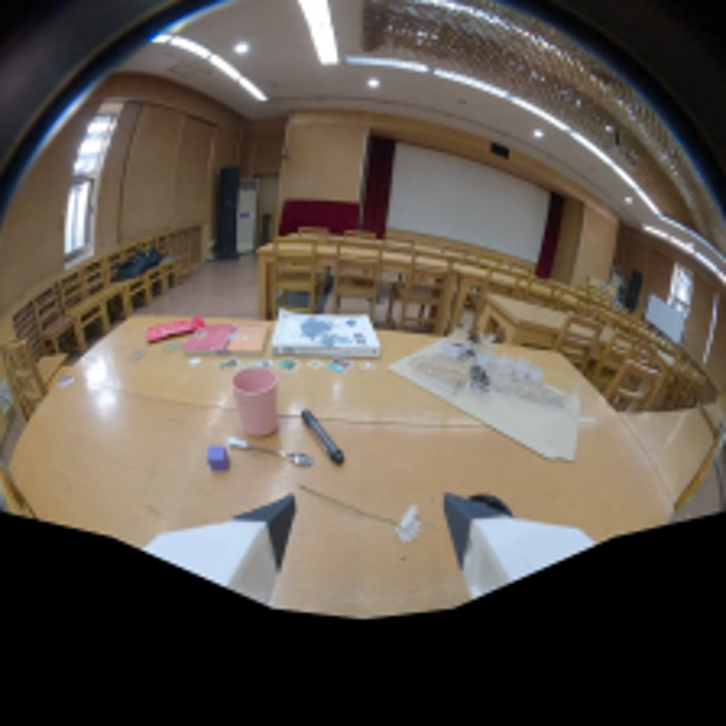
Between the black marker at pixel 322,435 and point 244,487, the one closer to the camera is point 244,487.
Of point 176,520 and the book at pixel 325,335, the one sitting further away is the book at pixel 325,335.
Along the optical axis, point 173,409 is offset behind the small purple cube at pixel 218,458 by 0.102 metres.
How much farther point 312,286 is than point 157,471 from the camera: 2.002 metres.
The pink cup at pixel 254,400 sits 0.418 metres from the camera.
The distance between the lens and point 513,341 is 1.409 metres.
